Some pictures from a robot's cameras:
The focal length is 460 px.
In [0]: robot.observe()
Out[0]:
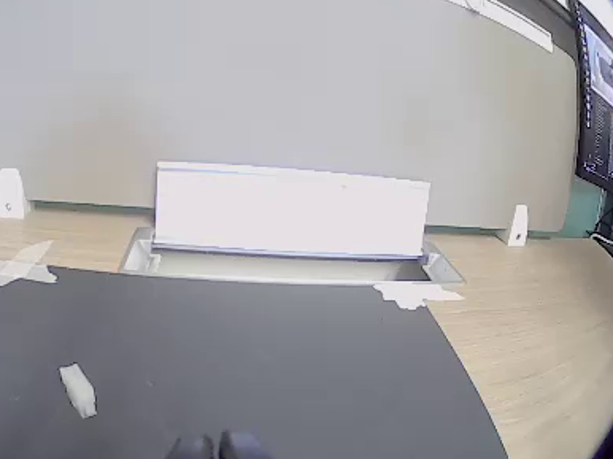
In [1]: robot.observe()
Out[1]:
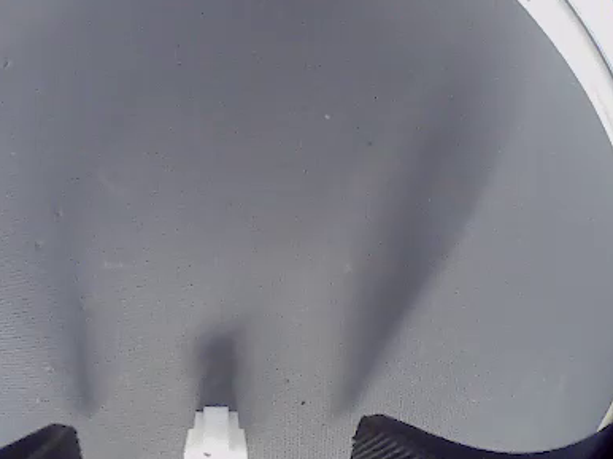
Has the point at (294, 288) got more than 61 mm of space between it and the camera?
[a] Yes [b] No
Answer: [a] Yes
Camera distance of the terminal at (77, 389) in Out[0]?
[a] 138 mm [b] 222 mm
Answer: [b] 222 mm
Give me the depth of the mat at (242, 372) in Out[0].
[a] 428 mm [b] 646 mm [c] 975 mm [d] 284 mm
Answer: [d] 284 mm
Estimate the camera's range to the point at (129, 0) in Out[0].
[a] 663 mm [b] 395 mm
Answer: [b] 395 mm
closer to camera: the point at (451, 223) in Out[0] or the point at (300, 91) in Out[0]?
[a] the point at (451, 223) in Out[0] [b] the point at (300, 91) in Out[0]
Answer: [b] the point at (300, 91) in Out[0]
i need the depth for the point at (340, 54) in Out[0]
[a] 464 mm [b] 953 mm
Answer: [a] 464 mm
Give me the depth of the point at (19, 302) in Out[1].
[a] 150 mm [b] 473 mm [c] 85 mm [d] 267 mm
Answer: [c] 85 mm
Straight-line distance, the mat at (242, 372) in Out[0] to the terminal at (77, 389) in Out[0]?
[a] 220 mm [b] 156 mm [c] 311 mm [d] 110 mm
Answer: [d] 110 mm
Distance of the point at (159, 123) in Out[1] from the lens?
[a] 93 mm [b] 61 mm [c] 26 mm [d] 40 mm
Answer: [a] 93 mm
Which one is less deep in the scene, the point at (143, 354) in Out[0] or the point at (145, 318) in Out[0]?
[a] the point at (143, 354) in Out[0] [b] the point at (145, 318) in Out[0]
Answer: [a] the point at (143, 354) in Out[0]
